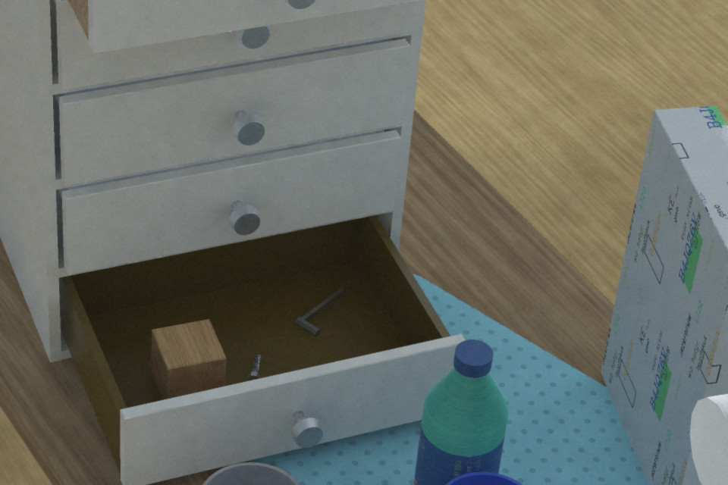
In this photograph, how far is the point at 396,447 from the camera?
177.4 cm

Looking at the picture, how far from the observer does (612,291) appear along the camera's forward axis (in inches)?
114.71

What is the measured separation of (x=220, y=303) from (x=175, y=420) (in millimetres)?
234

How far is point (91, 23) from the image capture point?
4.866 ft

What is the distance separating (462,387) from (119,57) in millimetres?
381

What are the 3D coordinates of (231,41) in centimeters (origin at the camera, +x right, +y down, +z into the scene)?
(-10.8, -16.5, 165.8)

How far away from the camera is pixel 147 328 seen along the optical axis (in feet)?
6.063

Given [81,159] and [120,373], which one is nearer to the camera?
[81,159]

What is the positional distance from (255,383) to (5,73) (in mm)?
353

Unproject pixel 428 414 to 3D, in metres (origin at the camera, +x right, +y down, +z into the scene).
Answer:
(0.051, 0.137, 1.606)

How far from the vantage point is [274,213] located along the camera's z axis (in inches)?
70.73

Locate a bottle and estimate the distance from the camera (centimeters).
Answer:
(462, 420), 158.9 centimeters

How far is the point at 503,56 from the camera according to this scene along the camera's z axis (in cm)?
335.1

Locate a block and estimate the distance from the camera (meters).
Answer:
[187, 359], 1.744 meters

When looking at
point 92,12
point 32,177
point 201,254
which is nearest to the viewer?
point 92,12

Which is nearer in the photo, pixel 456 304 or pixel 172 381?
pixel 172 381

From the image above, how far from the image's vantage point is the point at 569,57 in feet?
11.029

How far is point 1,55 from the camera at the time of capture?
1761 mm

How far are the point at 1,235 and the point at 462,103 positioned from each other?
140.8cm
